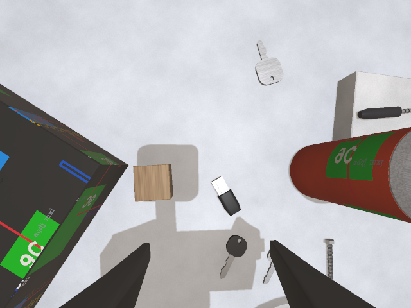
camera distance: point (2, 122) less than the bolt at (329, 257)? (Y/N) Y
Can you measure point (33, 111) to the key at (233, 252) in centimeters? 21.6
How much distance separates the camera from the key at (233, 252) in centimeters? 24.3
